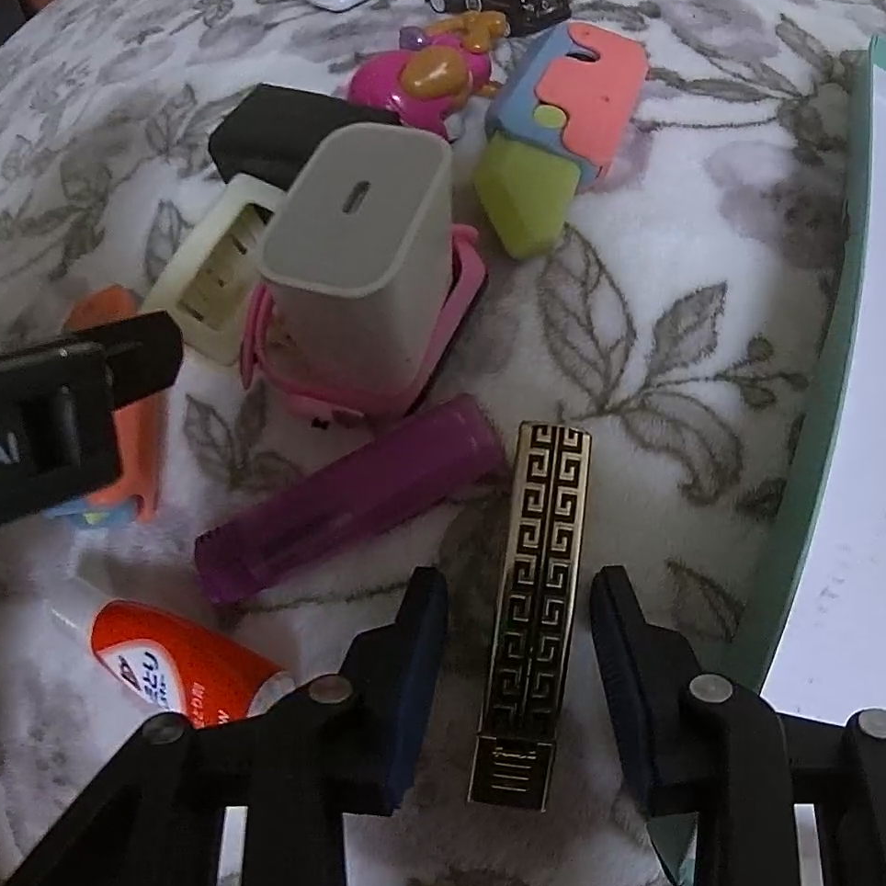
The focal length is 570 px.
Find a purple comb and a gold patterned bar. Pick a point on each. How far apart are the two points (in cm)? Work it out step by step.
Purple comb: at (393, 478), depth ≈ 12.4 cm
Gold patterned bar: at (511, 755), depth ≈ 9.6 cm
Difference across the image ≈ 5.8 cm
Depth difference = 12.4 - 9.6 = 2.8 cm
Distance = √(difference across the image² + depth difference²) = √(5.8² + 2.8²) = 6.4 cm
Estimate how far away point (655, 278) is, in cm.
15.1
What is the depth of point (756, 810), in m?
0.051
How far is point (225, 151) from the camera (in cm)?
12.9
